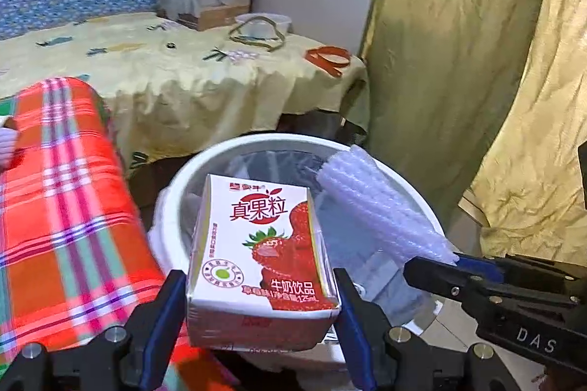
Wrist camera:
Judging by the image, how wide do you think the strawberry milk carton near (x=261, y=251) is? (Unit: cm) 5 cm
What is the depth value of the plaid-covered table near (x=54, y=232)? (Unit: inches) 7 in
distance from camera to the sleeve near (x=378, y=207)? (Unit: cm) 17 cm
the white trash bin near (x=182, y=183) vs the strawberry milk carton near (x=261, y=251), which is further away The white trash bin
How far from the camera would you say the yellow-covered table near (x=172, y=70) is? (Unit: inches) 25 in
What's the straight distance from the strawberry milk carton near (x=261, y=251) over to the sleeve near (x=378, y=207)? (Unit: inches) 4 in
